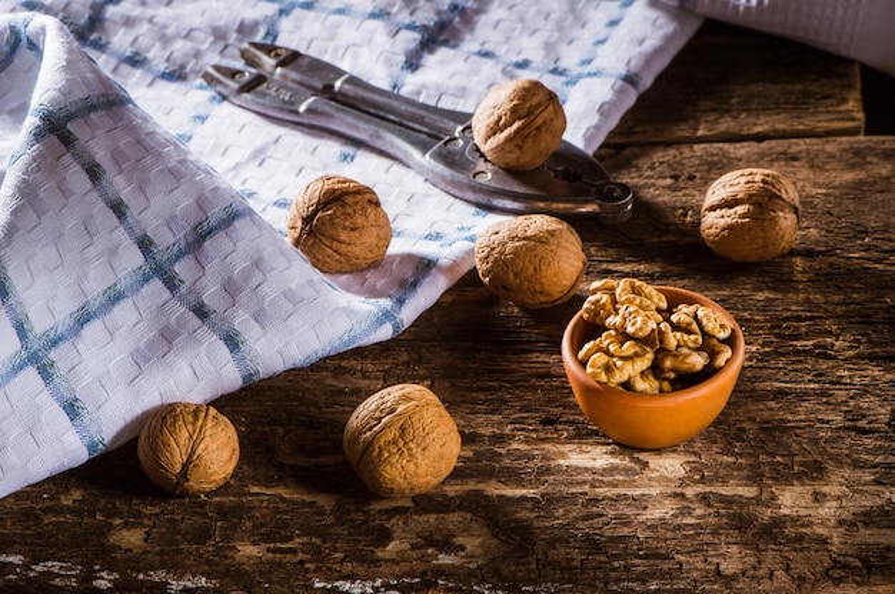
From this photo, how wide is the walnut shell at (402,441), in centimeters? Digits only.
3.8
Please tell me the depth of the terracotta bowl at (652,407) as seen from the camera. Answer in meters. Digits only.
0.594
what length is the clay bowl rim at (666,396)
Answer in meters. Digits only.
0.060
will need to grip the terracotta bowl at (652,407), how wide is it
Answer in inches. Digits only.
2.1
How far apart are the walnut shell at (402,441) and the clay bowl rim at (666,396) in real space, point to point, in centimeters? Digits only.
8.9
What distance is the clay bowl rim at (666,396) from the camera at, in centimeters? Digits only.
59.3
